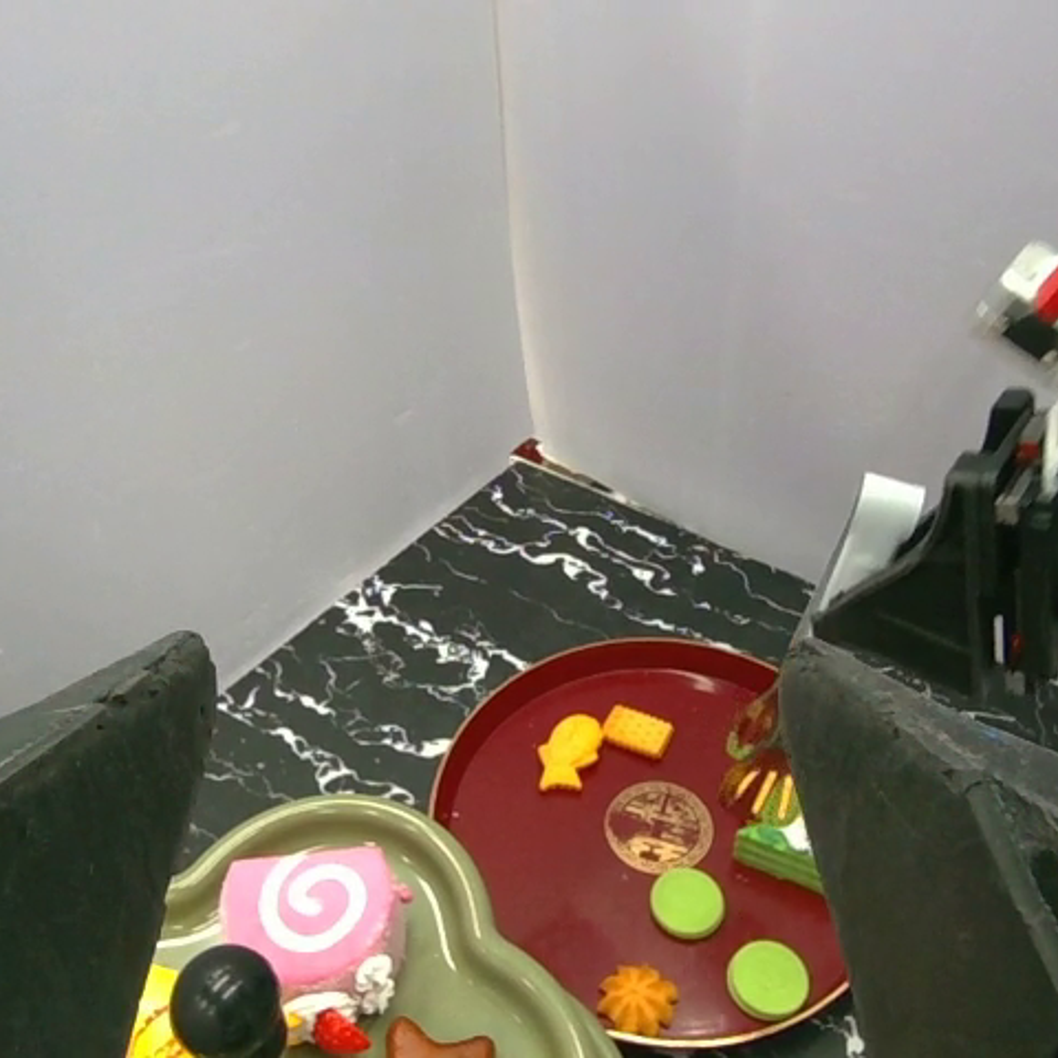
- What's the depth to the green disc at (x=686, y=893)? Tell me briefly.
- Looks like 58.9 centimetres.
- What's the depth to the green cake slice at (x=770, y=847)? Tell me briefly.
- Looks like 58.9 centimetres.
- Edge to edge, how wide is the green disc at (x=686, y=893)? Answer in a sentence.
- I'd estimate 4.5 centimetres.
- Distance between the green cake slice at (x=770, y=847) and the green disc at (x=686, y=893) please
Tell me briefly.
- About 5.9 centimetres apart.
